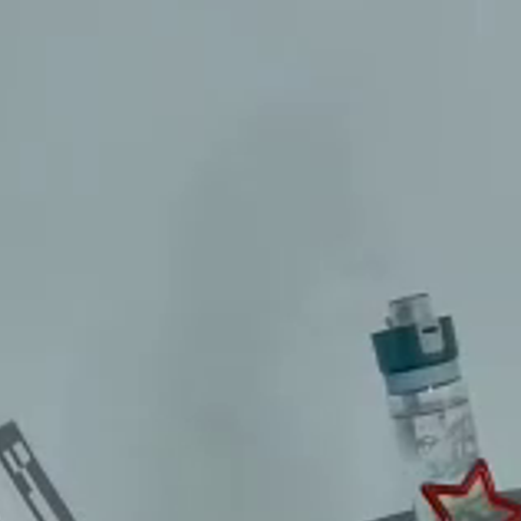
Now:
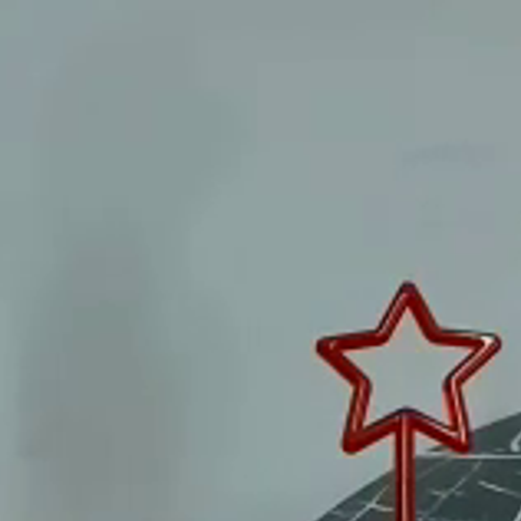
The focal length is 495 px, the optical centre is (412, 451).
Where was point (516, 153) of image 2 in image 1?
[435, 269]
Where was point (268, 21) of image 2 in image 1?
[229, 143]
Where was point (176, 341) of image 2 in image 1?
[125, 415]
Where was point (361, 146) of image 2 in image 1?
[297, 258]
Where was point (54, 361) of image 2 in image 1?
[22, 419]
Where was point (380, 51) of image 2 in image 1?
[321, 174]
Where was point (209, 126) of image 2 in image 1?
[172, 231]
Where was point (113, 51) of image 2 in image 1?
[101, 156]
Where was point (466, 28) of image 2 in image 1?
[398, 155]
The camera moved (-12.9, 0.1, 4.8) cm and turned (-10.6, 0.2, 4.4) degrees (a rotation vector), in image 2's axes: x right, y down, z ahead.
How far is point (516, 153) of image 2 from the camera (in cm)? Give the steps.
In image 1: (435, 269)
Lens distortion: too large to triangulate
Depth by eye ≈ 58.3 cm
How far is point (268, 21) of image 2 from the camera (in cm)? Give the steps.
In image 1: (229, 143)
Lens distortion: too large to triangulate
Depth by eye ≈ 50.2 cm
